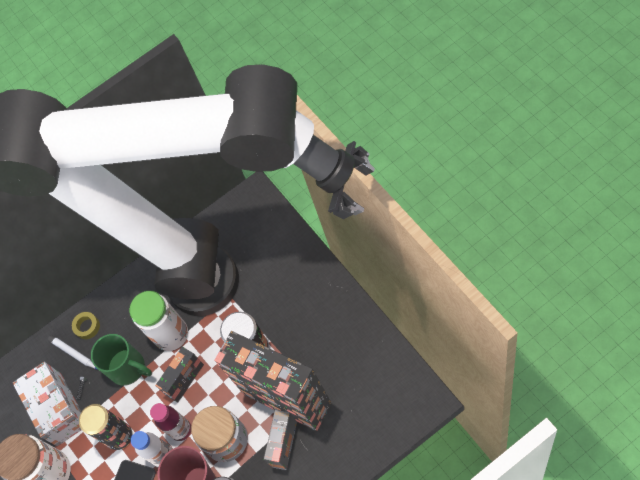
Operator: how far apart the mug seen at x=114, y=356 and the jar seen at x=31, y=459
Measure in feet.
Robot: 0.9 feet
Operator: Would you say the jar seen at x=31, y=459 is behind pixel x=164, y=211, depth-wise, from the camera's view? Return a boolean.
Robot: false
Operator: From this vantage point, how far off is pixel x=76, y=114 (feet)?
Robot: 4.4 feet
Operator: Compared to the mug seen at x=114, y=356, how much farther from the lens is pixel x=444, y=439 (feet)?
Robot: 2.1 feet
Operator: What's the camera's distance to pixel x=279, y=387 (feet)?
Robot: 5.0 feet
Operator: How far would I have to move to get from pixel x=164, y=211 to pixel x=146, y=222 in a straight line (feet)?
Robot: 2.2 feet
